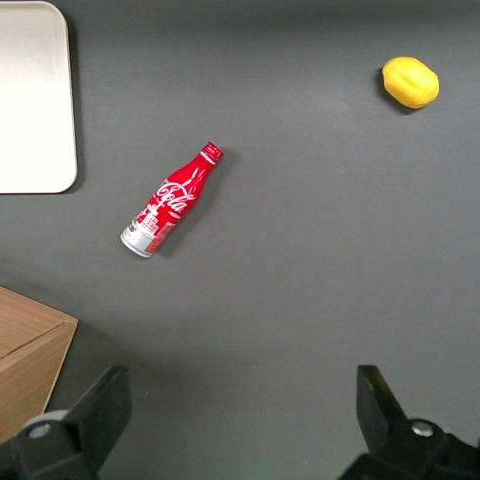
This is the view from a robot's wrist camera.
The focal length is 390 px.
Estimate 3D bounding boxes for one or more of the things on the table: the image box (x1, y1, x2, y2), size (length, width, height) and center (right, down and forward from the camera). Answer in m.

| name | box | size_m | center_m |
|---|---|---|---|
| yellow lemon | [382, 56, 439, 109] | [0.078, 0.053, 0.046] | [0.231, -0.217, 0.521] |
| red Coca-Cola bottle | [121, 143, 223, 257] | [0.185, 0.051, 0.055] | [-0.089, -0.057, 0.558] |

